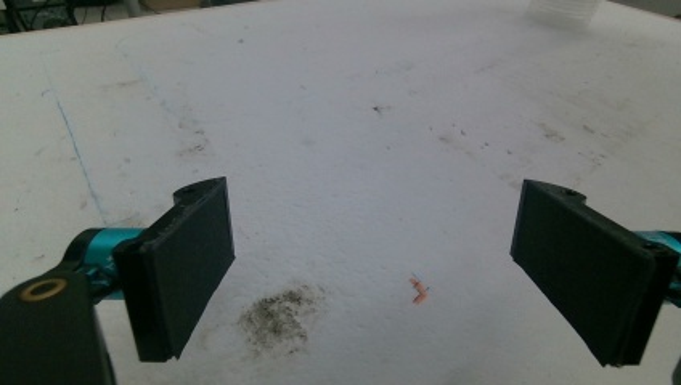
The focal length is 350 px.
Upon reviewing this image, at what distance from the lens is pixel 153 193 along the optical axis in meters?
0.171

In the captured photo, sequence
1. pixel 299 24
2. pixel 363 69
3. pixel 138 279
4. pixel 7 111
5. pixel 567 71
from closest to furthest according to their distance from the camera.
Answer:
1. pixel 138 279
2. pixel 7 111
3. pixel 363 69
4. pixel 567 71
5. pixel 299 24

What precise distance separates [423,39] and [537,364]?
1.020 feet

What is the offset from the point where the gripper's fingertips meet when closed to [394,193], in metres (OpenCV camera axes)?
(0.018, -0.007, 0.068)

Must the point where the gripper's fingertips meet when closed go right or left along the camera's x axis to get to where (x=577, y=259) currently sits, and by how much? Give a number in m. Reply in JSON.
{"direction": "right", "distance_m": 0.043}

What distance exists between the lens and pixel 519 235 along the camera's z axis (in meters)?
0.102

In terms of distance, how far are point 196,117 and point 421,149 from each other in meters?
0.142

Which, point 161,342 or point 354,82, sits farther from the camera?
point 354,82

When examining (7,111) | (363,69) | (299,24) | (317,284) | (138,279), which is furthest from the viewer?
(299,24)

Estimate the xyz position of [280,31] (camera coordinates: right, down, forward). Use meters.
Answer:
(-0.059, -0.157, 0.337)

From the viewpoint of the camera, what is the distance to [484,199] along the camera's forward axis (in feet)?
0.599

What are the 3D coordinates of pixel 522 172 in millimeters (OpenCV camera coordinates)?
(105, -12, 201)

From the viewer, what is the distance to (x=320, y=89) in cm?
25.9

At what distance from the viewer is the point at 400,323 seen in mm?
130

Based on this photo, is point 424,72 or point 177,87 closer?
point 177,87

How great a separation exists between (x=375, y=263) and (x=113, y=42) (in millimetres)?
300

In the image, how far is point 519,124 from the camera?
9.45 inches

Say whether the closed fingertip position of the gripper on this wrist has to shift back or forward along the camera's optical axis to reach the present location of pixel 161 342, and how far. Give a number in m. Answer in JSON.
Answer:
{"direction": "back", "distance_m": 0.046}

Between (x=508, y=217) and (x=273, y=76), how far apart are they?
0.194m

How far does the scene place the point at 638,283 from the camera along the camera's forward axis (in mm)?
61

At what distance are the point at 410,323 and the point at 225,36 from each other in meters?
0.303

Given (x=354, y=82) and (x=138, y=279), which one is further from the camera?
(x=354, y=82)

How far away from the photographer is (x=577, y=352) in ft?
0.416

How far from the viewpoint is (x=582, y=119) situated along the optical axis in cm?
25.1

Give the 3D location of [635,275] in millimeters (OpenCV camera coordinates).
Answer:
(52, 15, 61)

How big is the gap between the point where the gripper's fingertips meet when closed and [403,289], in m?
0.045

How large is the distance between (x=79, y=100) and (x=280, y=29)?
18.9 centimetres
